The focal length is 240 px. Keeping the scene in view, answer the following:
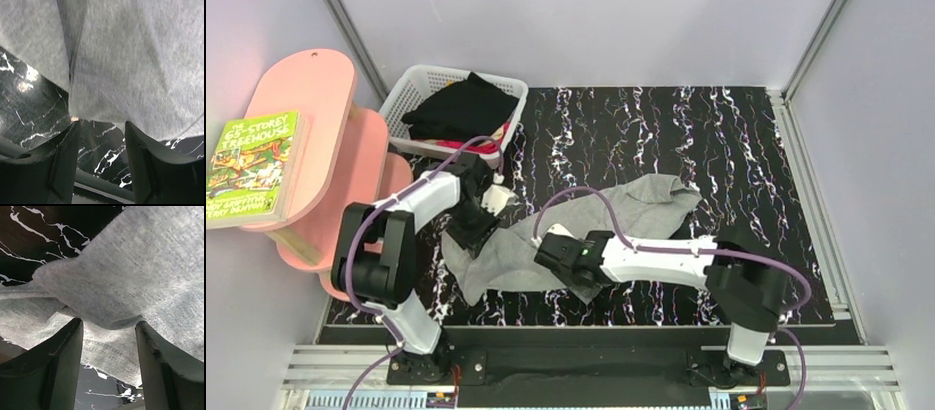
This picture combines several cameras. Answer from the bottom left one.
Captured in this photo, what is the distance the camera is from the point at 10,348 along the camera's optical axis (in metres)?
0.204

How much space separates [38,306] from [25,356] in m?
0.054

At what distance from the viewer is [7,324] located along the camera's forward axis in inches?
5.78

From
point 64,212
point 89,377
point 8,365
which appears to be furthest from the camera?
point 89,377

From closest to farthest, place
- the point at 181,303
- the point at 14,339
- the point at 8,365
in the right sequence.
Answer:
1. the point at 8,365
2. the point at 181,303
3. the point at 14,339

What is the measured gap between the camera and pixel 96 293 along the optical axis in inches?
4.26

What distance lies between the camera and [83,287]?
0.104m

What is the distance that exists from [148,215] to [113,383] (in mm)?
212

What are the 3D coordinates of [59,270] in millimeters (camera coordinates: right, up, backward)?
(-17, 15, -95)

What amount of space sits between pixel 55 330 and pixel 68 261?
0.082 m

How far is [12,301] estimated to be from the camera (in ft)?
0.445

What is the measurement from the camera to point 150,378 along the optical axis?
0.313ft

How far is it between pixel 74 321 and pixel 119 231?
0.219ft

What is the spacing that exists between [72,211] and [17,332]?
0.278 feet

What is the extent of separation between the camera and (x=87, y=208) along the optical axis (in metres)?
0.110

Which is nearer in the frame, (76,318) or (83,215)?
(83,215)

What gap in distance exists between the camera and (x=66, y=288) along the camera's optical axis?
0.340 feet

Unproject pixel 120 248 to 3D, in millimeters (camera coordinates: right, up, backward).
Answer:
(7, 22, -85)

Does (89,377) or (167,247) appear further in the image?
(89,377)

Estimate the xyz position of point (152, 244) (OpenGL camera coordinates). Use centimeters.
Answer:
(1.9, 2.3, -8.6)

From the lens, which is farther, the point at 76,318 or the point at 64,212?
the point at 76,318

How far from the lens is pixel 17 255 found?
0.131 meters
